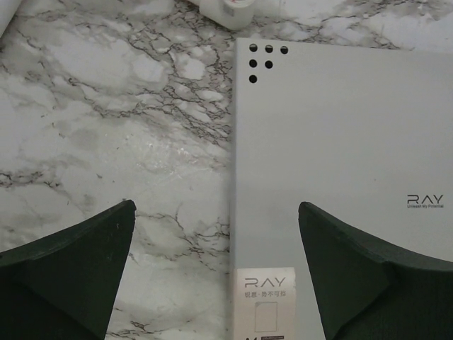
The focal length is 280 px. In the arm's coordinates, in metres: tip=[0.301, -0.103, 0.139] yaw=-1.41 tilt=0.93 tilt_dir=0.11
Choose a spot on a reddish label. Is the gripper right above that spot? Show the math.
Reddish label: at (265, 304)
Going straight down, the gripper lands at: (213, 199)
Gap right in the image ≈ 0.048 m
Gap up in the image ≈ -0.098 m
Image right, in the arm's axes = (cos(yaw), sin(yaw)) = (cos(-1.41), sin(-1.41)) = (0.160, -0.987)
Image up, in the arm's axes = (-sin(yaw), cos(yaw)) = (0.987, 0.160)
Move = gap right × image right + gap up × image up = 0.048 × (0.160, -0.987) + (-0.098) × (0.987, 0.160) = (-0.089, -0.063) m
New position = tip + move = (0.301, -0.103) + (-0.089, -0.063) = (0.212, -0.166) m
Distance to move = √((-0.089)² + (-0.063)²) = 0.109 m
Lined up (within 0.02 m)? 0.109 ≥ 0.02, so no
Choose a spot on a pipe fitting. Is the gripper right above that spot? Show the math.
Pipe fitting: at (226, 10)
Going straight down, the gripper lands at: (213, 199)
Gap right in the image ≈ 0.011 m
Gap up in the image ≈ 0.165 m
Image right, in the arm's axes = (cos(yaw), sin(yaw)) = (cos(-1.41), sin(-1.41)) = (0.160, -0.987)
Image up, in the arm's axes = (-sin(yaw), cos(yaw)) = (0.987, 0.160)
Move = gap right × image right + gap up × image up = 0.011 × (0.160, -0.987) + 0.165 × (0.987, 0.160) = (0.165, 0.016) m
New position = tip + move = (0.301, -0.103) + (0.165, 0.016) = (0.466, -0.087) m
Distance to move = √(0.165² + 0.016²) = 0.166 m
Lined up (within 0.02 m)? 0.166 ≥ 0.02, so no
